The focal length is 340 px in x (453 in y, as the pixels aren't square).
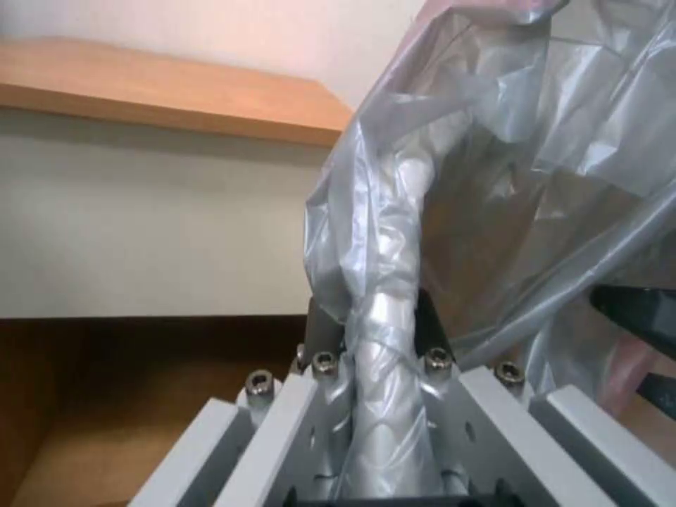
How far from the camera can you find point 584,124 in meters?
0.126

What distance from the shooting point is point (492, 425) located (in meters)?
0.078

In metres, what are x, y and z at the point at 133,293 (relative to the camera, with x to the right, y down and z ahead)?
(-0.205, 0.028, 0.341)

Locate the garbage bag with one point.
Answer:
(384, 353)

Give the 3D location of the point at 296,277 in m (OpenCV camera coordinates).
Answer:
(-0.046, 0.018, 0.380)

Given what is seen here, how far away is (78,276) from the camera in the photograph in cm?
32.1

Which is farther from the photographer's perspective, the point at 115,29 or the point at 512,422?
the point at 115,29

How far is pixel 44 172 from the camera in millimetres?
283

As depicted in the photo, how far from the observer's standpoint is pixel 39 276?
0.312 metres

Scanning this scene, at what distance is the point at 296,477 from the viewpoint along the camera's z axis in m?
0.080

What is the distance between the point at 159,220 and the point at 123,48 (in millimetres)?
350

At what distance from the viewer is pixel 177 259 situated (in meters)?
0.340

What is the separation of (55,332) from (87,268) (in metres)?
0.248

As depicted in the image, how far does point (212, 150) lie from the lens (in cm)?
31.0

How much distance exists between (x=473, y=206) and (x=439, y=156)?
31 mm

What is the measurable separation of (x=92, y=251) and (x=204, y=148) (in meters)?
0.129

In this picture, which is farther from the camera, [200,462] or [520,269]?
[520,269]

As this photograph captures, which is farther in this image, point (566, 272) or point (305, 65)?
point (305, 65)
